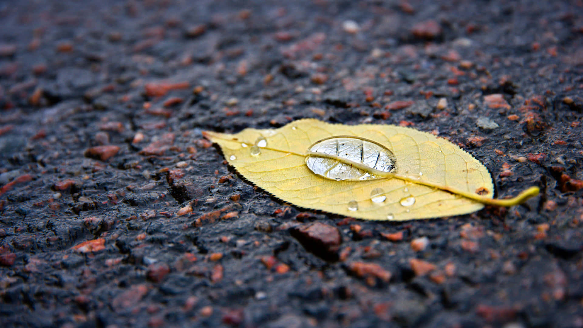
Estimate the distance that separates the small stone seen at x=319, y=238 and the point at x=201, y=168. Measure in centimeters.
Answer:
approximately 3.3 cm
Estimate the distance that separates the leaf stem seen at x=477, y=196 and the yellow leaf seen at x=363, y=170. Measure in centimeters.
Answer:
approximately 2.1 cm
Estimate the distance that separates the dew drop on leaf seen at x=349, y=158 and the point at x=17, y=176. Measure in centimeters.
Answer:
approximately 7.2 cm
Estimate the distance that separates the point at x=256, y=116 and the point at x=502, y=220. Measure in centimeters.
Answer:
approximately 6.0 cm
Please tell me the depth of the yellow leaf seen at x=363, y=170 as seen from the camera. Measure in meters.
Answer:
approximately 0.099 m
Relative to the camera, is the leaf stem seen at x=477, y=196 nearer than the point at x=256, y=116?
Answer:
yes
